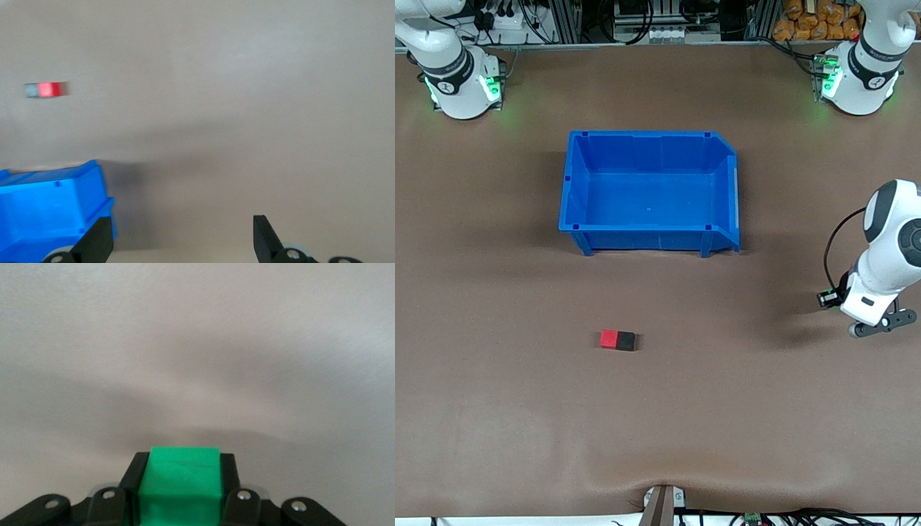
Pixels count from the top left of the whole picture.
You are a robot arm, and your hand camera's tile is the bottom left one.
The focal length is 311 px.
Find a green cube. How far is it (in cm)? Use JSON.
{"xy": [182, 492], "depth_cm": 12.1}
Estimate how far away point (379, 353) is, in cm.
19.2
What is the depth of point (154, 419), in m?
0.20
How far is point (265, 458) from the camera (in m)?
0.20
